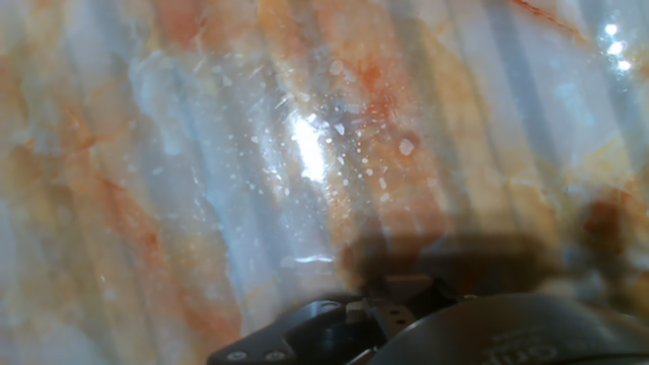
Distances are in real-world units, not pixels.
Distance of the point at (549, 208) relative to the point at (417, 19)? Roughly is fine. Answer in a sentence.
I get 4 inches.
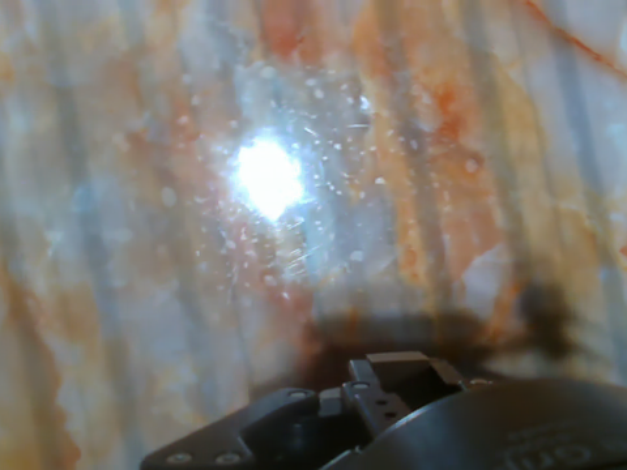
Distance of the point at (456, 22) relative to the point at (574, 69)? Roughly is fine. Answer in a sentence.
I get 3 inches.
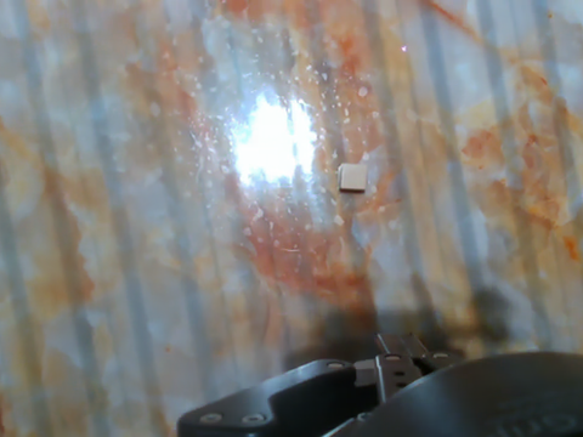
Distance of the point at (94, 29) relative to the point at (175, 58)? Roughly is fine. Answer in a sentence.
I get 3 inches.
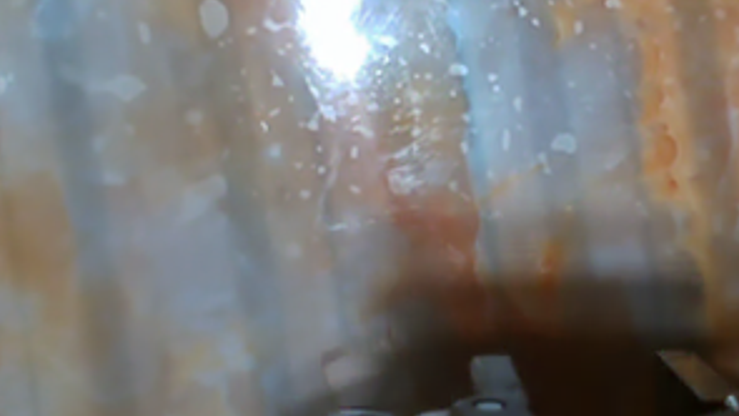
Distance of the point at (552, 179) relative to the point at (149, 124)? Roughly is fine. Answer in a sentence.
I get 5 inches.
